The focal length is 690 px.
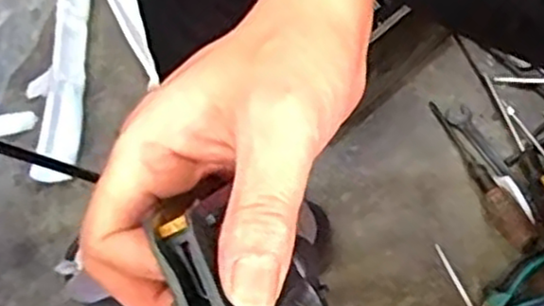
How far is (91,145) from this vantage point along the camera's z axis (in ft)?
2.90

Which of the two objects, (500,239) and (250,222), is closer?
(250,222)

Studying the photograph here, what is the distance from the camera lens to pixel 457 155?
78.5cm

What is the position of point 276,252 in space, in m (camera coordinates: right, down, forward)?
(0.002, 0.032, 0.221)

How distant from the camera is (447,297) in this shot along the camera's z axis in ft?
2.31

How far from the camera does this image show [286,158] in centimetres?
22.7

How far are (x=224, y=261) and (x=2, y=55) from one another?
0.80 meters

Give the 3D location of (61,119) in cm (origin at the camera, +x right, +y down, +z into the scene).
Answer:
(-24.1, -3.6, 87.2)

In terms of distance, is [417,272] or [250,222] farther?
[417,272]

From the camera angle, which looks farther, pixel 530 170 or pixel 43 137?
pixel 43 137

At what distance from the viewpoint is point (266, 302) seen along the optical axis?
216 millimetres

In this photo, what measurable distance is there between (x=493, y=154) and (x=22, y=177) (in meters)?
0.55

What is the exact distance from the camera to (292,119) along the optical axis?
0.757 ft

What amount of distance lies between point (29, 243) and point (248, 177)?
2.124ft

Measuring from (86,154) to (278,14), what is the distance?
2.151ft

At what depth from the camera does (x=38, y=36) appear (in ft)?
3.19

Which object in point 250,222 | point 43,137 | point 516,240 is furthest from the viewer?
point 43,137

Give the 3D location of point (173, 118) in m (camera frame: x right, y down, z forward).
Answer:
(-0.032, -0.011, 0.247)

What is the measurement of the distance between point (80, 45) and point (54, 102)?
9.5 cm

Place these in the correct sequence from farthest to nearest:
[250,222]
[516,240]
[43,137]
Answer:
[43,137], [516,240], [250,222]

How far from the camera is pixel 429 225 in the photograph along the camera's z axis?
29.50 inches

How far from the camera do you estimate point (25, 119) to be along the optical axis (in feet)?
2.90
